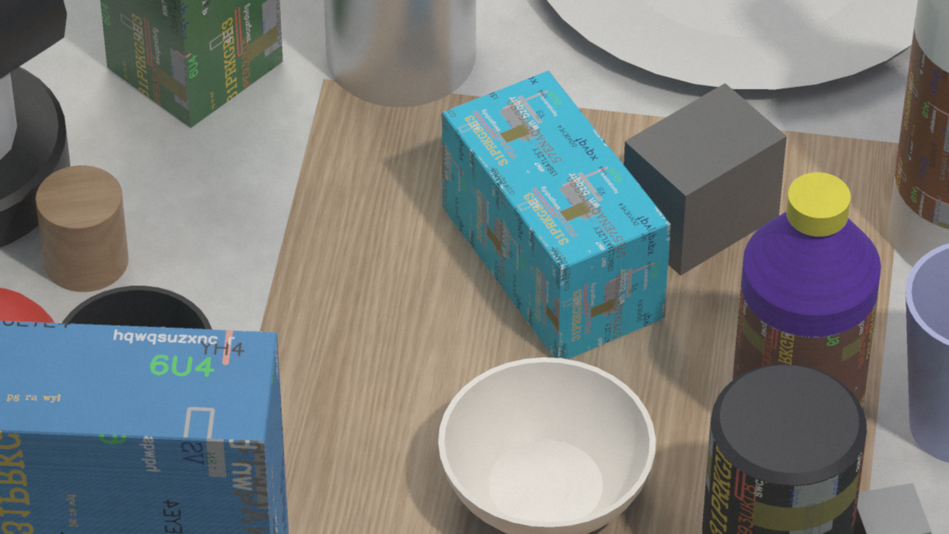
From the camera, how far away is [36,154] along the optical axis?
1943 millimetres

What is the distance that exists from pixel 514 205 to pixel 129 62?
270mm

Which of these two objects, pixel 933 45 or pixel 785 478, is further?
pixel 933 45

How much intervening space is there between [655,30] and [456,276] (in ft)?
0.684

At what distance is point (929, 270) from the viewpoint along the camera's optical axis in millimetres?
1813

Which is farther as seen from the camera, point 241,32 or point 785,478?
point 241,32

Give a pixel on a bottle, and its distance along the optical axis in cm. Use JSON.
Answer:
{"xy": [809, 288], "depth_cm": 176.2}

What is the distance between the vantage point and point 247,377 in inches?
63.49

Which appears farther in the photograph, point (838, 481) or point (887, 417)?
point (887, 417)

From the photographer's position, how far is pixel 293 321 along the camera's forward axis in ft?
6.269

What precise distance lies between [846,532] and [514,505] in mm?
173

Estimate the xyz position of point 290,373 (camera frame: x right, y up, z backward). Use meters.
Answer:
(-0.095, -0.055, -1.887)

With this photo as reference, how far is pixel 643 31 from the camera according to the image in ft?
6.691

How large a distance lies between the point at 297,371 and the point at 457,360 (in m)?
0.083

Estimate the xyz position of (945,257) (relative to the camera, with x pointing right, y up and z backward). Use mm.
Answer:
(235, 5, -1815)

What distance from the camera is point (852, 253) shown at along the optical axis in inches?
69.50

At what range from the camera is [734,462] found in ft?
5.619

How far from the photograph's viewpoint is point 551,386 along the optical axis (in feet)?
6.069

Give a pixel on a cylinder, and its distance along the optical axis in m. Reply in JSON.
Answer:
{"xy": [82, 228], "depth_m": 1.887}
